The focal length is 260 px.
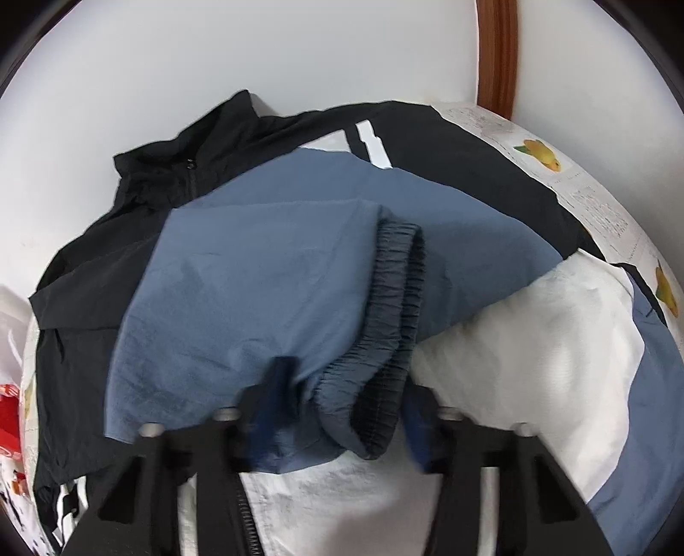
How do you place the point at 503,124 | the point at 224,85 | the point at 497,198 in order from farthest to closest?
the point at 503,124 > the point at 224,85 > the point at 497,198

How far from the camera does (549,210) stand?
0.151 meters

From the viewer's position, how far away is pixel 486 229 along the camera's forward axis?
15.0cm

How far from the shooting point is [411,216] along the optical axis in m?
0.165

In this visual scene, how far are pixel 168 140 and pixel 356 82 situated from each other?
0.277 metres

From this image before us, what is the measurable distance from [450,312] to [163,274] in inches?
7.24

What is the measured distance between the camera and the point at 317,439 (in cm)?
9.1

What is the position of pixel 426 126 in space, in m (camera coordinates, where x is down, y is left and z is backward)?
(-0.197, -0.102, -0.247)

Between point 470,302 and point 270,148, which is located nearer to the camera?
point 470,302

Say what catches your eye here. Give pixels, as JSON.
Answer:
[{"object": "white wall", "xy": [213, 56]}, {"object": "elastic cuff", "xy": [384, 334]}, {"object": "jacket", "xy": [265, 273]}]

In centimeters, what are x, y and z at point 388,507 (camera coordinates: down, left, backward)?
(8.9, -2.1, -8.4)

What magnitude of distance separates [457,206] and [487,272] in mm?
56

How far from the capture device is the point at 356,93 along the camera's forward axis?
1.006 feet

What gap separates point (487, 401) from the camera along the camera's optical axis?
104 millimetres

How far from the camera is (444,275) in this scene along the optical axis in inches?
5.42

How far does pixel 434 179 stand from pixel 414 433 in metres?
0.180

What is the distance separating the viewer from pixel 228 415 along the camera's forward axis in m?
0.071

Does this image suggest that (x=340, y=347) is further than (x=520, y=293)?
No
